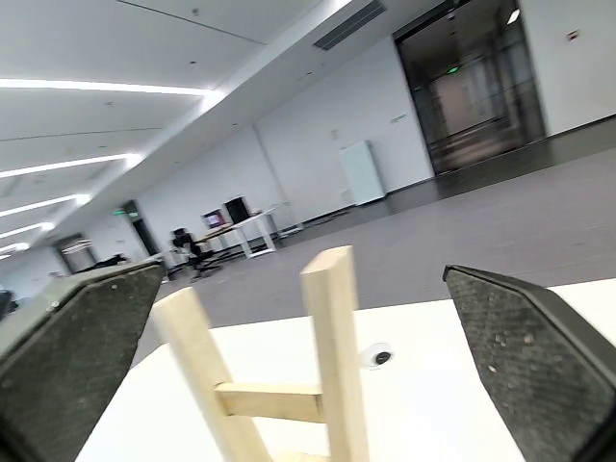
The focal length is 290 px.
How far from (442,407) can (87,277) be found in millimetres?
322

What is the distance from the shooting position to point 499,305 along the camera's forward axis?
0.234 feet

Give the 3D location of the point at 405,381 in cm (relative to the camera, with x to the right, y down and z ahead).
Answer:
(11.3, 15.1, 33.4)

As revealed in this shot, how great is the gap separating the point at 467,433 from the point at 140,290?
0.962ft

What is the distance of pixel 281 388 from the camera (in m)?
0.210

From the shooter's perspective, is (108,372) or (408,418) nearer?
(108,372)

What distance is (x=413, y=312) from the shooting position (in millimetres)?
448

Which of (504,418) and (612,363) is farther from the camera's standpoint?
(504,418)

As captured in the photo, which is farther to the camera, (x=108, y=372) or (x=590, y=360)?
(x=108, y=372)

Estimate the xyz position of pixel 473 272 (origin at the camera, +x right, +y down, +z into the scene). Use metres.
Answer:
(0.047, 0.007, 0.083)

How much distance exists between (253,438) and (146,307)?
21.5 cm

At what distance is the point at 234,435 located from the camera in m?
0.233

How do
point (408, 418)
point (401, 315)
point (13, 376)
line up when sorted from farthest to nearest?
1. point (401, 315)
2. point (408, 418)
3. point (13, 376)

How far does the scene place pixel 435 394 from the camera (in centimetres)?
30.3

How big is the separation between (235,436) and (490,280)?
23.6cm

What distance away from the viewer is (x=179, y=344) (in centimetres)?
21.7

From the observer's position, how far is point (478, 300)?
3.13 inches

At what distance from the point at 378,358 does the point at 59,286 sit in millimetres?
383

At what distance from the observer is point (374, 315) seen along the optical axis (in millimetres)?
486

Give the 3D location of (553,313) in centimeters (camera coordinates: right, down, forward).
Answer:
(5.0, 1.3, 5.9)

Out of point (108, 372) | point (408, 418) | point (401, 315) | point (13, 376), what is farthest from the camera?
point (401, 315)

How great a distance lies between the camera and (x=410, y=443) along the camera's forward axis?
10.54 inches
